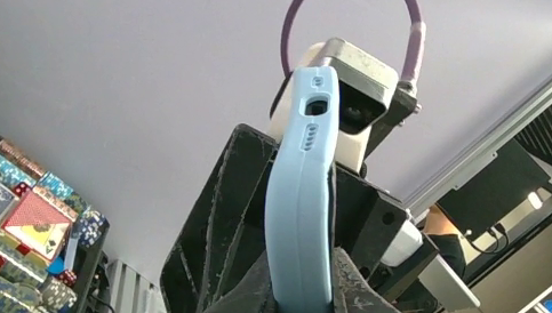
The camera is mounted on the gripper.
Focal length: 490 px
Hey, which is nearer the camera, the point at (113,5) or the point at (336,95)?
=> the point at (336,95)
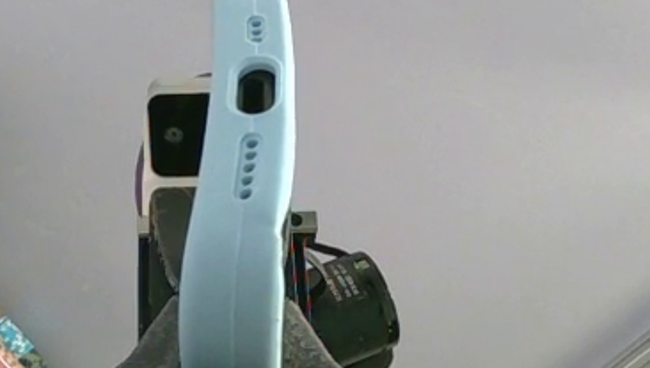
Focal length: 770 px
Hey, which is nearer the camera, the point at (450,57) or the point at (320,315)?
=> the point at (320,315)
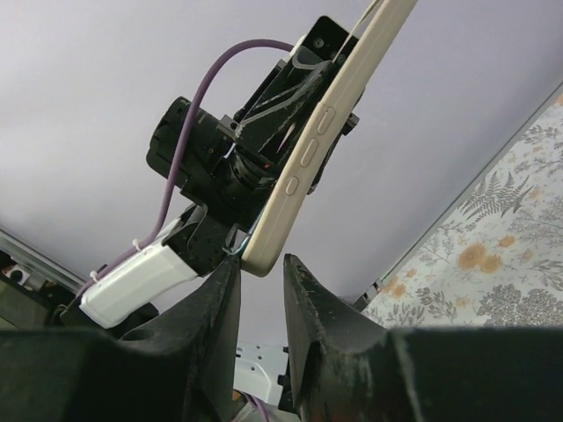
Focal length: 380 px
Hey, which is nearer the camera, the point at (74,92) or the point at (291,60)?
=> the point at (291,60)
